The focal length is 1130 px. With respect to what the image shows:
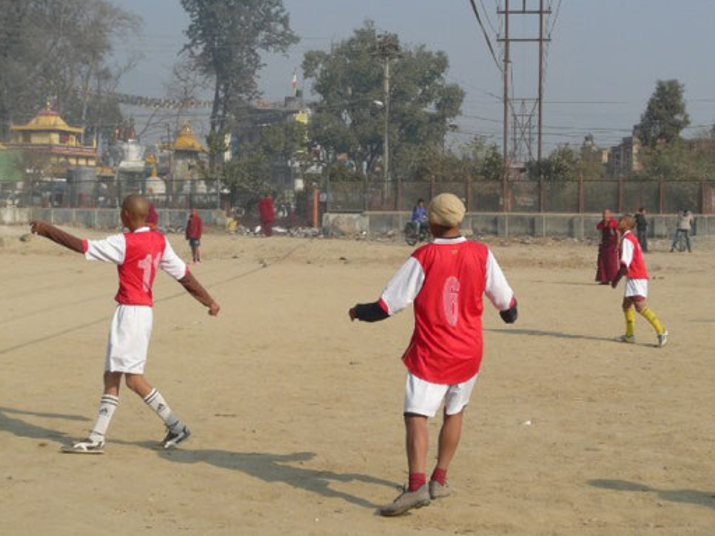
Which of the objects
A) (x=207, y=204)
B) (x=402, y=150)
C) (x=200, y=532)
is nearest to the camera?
(x=200, y=532)

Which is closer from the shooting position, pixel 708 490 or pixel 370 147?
pixel 708 490

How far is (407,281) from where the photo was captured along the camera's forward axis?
5971 millimetres

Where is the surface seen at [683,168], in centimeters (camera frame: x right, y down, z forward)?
(1474, -452, 5059)

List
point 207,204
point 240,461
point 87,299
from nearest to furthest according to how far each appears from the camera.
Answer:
point 240,461, point 87,299, point 207,204

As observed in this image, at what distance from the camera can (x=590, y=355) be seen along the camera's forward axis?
12.6m

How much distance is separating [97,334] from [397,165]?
202 ft

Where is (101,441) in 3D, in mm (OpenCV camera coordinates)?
(-1658, 1126, 7407)

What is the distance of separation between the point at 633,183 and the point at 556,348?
29.5 metres

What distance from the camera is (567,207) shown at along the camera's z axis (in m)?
42.4

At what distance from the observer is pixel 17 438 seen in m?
7.94

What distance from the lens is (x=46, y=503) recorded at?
19.9 ft

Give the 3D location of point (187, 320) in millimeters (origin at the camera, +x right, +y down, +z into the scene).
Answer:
(-2393, 739, 16095)

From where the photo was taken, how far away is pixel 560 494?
6.36 m

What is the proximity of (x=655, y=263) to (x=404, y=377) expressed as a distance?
21.3 meters

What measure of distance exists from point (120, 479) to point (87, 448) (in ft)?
2.45

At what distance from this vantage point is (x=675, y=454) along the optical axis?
744cm

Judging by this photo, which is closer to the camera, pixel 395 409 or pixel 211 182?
pixel 395 409

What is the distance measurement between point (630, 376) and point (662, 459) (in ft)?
12.8

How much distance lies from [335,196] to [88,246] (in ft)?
125

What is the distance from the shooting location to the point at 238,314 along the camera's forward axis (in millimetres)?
16968

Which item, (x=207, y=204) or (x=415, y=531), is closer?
(x=415, y=531)

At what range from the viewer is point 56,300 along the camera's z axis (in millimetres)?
19236
